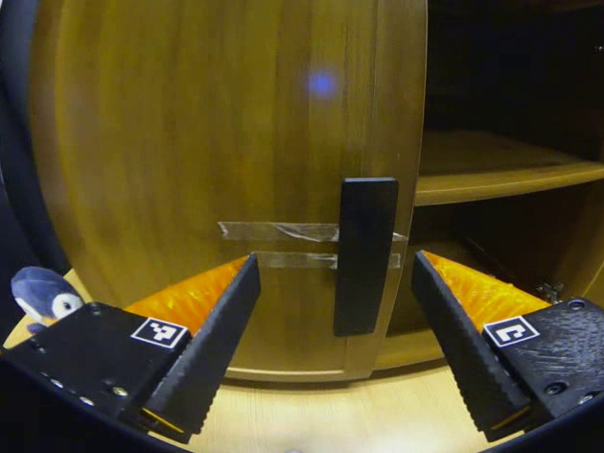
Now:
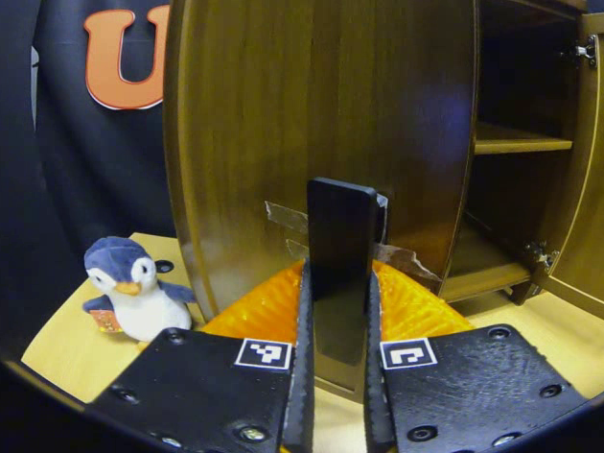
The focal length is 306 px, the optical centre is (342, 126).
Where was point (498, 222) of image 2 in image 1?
[506, 254]
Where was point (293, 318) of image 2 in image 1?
on the gripper
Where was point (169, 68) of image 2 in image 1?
[41, 78]
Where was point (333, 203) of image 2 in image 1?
moved
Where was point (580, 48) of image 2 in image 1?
out of view
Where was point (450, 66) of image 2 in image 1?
moved
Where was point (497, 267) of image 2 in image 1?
hidden
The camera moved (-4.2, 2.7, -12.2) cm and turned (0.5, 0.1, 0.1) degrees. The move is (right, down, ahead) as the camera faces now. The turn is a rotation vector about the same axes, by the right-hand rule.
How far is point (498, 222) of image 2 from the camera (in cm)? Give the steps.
Match in image 1: (506, 254)
Lens distortion: too large to triangulate
Depth ≈ 54.4 cm
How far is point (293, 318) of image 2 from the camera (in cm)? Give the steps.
Match in image 1: it moves with the camera, so can't triangulate
Depth ≈ 8.3 cm
